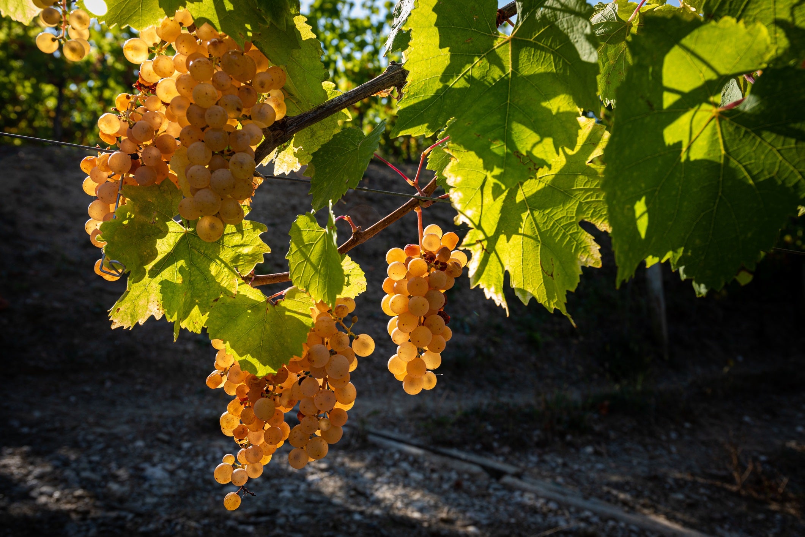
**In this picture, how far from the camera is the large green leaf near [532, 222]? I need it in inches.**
roughly 16.0 in

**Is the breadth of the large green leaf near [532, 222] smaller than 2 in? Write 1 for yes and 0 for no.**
0

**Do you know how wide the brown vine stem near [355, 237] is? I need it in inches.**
roughly 0.3 in

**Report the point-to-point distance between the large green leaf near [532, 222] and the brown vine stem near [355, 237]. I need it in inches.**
roughly 4.3 in

